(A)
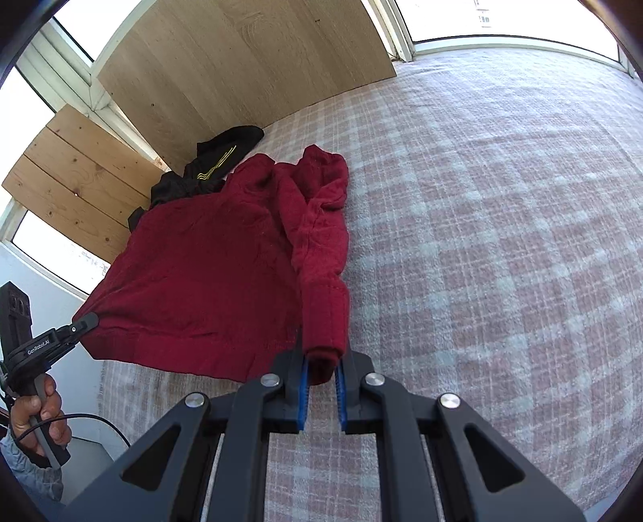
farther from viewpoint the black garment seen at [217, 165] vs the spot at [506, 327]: The black garment seen at [217, 165].
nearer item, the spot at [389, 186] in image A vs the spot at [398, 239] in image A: The spot at [398, 239] in image A.
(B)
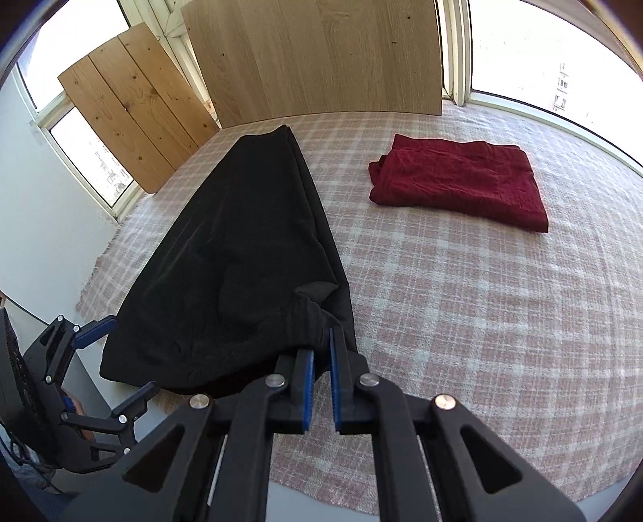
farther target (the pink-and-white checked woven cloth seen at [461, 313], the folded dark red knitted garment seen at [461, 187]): The folded dark red knitted garment.
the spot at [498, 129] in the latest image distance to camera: 326 mm.
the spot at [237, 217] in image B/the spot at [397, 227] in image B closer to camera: The spot at [397, 227] in image B.
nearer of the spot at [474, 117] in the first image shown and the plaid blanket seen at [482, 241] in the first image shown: The plaid blanket seen at [482, 241] in the first image shown.
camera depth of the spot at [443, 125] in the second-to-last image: 215 mm.
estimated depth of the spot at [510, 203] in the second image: 214 mm.
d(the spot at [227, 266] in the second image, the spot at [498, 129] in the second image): 515 mm.
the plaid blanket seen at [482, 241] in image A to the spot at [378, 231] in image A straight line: 81 mm.
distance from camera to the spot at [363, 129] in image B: 386 mm.
